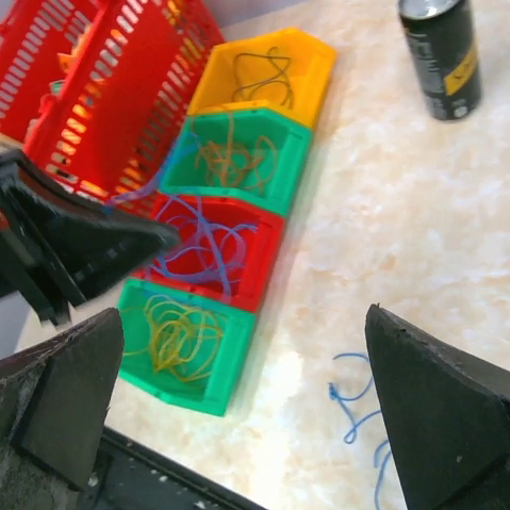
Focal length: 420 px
- The dark can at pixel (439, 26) sits on which side of the fingers, left or right?
- Right
- For alignment with the green plastic bin at pixel (207, 394), would you move the gripper left or right?
- Left
- Would the gripper still be short of the dark can after advancing 0.2m in the direction it points? Answer yes or no.
- Yes
